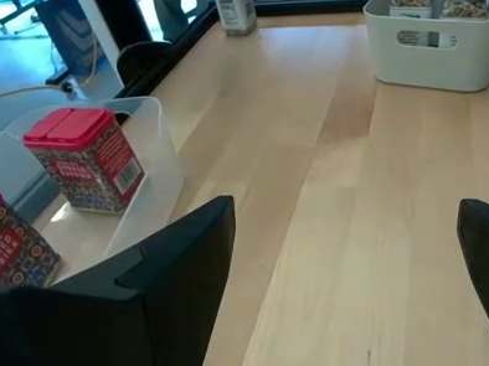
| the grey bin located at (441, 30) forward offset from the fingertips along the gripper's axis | 291 mm |
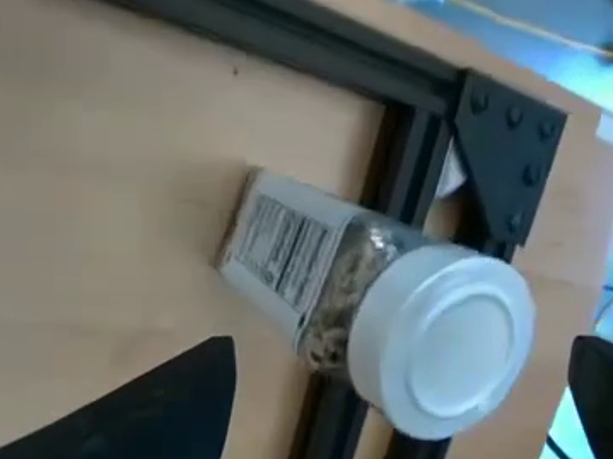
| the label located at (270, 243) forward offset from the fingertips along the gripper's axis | 76 mm |
